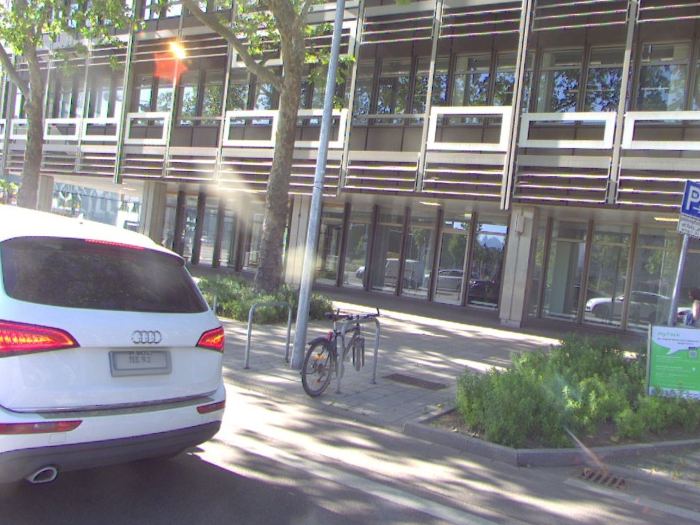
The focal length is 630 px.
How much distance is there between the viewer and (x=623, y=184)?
15.2 metres

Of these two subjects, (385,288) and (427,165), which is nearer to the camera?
(427,165)

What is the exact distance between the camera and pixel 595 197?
1557 centimetres

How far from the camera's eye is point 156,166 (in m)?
24.3

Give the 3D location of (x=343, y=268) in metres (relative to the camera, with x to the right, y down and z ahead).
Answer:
(-0.20, 0.22, 23.38)

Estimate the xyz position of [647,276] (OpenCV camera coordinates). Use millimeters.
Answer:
(10101, 461, 21013)

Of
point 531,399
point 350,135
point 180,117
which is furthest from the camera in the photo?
point 180,117

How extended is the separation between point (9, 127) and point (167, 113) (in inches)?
310

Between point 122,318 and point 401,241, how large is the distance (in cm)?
1863

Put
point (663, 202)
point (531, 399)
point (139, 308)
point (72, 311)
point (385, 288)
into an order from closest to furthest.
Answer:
point (72, 311) → point (139, 308) → point (531, 399) → point (663, 202) → point (385, 288)

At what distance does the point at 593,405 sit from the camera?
7.20 metres

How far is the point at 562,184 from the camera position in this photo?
1519 centimetres

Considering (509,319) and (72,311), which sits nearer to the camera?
(72,311)

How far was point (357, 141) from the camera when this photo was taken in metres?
19.4

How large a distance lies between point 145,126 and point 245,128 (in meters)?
7.70

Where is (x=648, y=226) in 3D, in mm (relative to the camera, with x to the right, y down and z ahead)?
(8567, -985, 17836)

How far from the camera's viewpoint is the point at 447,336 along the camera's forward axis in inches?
547

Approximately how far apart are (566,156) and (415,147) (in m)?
4.37

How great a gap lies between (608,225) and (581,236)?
3.17m

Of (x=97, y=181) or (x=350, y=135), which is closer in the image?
(x=350, y=135)

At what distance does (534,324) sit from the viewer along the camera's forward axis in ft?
59.5

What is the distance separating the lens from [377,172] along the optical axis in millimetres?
19020

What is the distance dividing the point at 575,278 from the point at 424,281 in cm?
503
